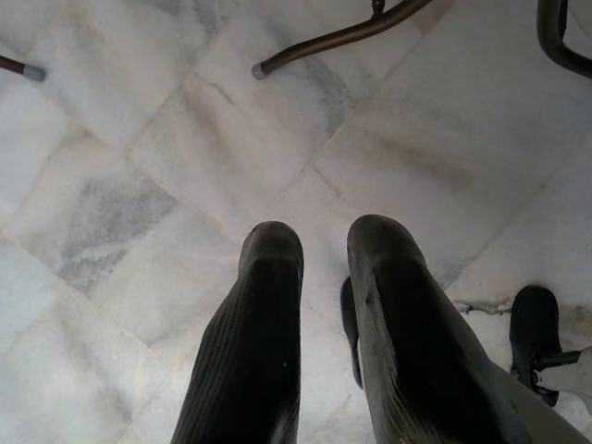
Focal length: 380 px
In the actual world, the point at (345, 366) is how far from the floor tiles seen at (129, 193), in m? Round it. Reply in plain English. The Euclidean distance from the point at (345, 366) to the floor tiles seen at (129, 193) measures 0.50 m.
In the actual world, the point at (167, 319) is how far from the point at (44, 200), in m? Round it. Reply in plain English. The Euclidean distance from the point at (167, 319) to the point at (44, 200) measures 0.33 m.
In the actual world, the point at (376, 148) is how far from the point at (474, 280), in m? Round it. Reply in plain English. The Euclidean distance from the point at (376, 148) to the point at (474, 280) measures 0.29 m.
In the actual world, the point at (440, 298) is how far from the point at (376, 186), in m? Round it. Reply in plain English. The Euclidean distance from the point at (440, 298) to the point at (376, 186) measures 0.62 m.
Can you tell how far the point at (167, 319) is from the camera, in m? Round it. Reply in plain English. Along the camera's viewing axis, the point at (167, 319) is 0.68 m out.
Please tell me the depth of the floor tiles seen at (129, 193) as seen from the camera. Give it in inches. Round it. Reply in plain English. From the viewpoint of this photo, the floor tiles seen at (129, 193) is 27 in away.
